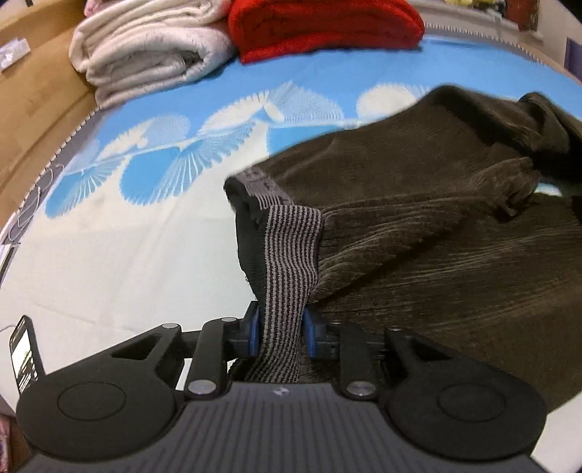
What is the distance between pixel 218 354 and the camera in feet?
0.252

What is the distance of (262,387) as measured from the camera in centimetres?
6.1

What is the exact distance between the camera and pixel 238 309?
25.1 centimetres

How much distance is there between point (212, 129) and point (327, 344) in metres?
0.468

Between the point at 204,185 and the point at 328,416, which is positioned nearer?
the point at 328,416

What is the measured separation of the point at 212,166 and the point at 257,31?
525 mm

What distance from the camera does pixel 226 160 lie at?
1.287 ft

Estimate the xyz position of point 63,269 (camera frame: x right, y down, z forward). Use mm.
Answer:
(-362, 45, 335)

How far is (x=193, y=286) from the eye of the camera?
273 millimetres

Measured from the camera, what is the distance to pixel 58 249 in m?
0.369

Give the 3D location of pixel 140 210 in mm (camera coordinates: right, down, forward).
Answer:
(-215, -48, 367)

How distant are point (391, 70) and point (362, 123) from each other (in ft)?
0.957

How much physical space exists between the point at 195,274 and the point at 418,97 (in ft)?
1.646

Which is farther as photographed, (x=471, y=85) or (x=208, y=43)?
(x=208, y=43)

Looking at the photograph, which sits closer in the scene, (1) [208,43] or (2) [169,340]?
(2) [169,340]

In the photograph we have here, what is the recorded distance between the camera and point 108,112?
749 mm

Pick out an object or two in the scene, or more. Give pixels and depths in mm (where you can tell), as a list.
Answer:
- red blanket (324, 26): 576 mm
- phone (24, 355)

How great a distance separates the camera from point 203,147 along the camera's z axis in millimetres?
429
